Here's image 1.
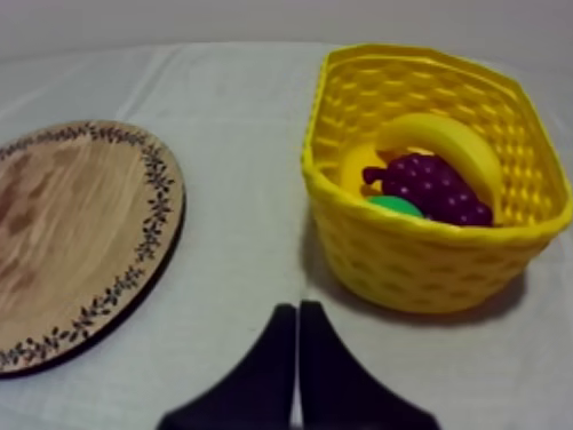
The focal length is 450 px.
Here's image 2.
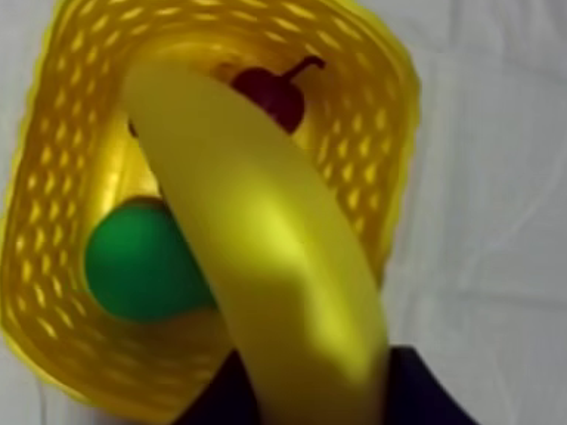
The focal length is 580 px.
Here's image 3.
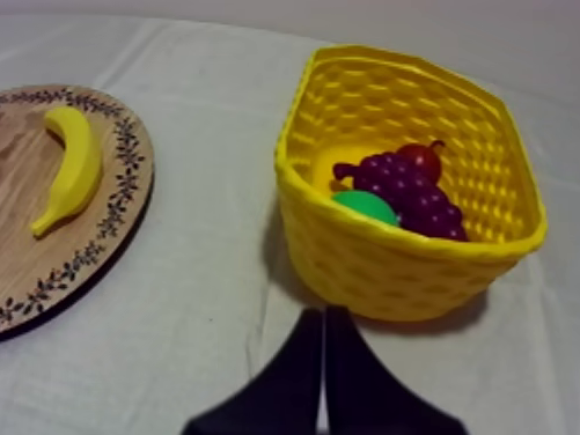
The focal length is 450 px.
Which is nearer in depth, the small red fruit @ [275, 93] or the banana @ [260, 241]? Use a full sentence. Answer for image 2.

Looking at the small red fruit @ [275, 93] and the banana @ [260, 241], the camera sits closer to the banana.

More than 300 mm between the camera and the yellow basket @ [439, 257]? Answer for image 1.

no

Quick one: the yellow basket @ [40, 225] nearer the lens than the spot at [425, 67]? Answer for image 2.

yes

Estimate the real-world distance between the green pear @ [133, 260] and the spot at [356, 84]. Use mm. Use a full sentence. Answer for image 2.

The distance separating the green pear @ [133, 260] and the spot at [356, 84] is roughly 150 mm.

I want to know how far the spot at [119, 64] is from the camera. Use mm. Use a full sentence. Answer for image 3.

The distance from the camera to the spot at [119, 64] is 490 mm.

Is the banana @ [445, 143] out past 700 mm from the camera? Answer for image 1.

no

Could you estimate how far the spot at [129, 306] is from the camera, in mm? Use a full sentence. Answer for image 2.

The camera sees the spot at [129, 306] at a depth of 287 mm.

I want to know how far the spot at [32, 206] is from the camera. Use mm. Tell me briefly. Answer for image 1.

The depth of the spot at [32, 206] is 377 mm.

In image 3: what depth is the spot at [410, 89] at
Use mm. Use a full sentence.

As far as I can tell, the spot at [410, 89] is 385 mm from the camera.

